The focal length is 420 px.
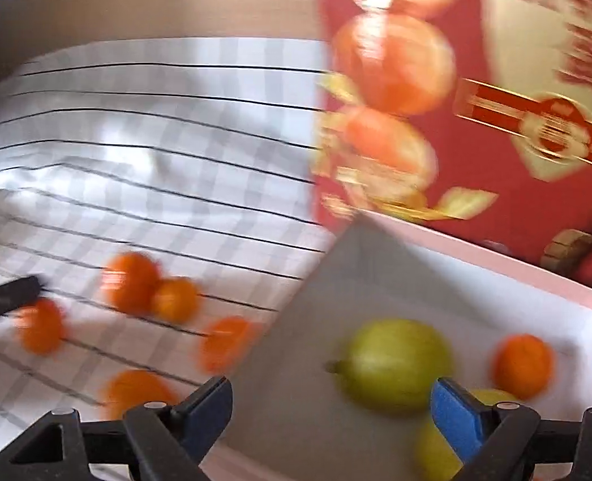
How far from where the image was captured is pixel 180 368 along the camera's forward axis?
270mm

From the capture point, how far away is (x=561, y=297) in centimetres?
24.3

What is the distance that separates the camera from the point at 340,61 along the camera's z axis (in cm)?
28.9

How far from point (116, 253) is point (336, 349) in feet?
0.736

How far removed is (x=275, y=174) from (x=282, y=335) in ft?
0.648

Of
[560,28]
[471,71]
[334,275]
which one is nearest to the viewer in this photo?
[560,28]

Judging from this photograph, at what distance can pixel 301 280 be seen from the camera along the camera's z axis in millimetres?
245

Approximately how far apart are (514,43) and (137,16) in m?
0.371

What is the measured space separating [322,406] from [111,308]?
187 mm

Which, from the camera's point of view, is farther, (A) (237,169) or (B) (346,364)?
(A) (237,169)

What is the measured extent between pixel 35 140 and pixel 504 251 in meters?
0.527

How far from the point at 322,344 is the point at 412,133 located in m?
0.152

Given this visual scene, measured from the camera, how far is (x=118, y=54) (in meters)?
0.420

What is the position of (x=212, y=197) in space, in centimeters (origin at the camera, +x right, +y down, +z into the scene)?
(-8.0, -4.2, 39.8)

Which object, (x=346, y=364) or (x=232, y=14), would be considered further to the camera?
(x=232, y=14)

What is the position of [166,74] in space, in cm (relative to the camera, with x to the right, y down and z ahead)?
(-14.1, -18.1, 41.8)

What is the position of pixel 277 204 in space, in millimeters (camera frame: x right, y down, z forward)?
(-17, -34, 399)

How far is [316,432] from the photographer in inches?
8.76

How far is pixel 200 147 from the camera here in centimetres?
39.4

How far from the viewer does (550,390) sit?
0.244 meters

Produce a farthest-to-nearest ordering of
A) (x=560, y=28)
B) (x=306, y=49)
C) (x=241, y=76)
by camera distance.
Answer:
(x=241, y=76) > (x=306, y=49) > (x=560, y=28)

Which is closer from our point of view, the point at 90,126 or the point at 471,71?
the point at 471,71

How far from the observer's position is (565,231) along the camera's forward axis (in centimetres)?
23.9
